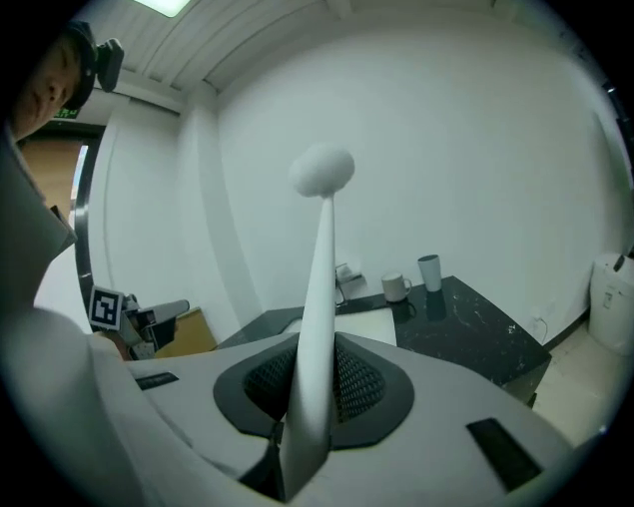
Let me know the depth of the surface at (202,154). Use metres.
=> Approximately 0.825 metres.
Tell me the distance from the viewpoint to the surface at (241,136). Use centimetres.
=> 88.9 centimetres from the camera.
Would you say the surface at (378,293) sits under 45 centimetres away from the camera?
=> No.
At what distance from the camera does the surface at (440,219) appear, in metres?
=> Somewhere near 0.584 metres.
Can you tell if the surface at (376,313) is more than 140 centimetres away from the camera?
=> No.
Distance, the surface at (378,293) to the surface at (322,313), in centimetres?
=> approx 73.1 centimetres
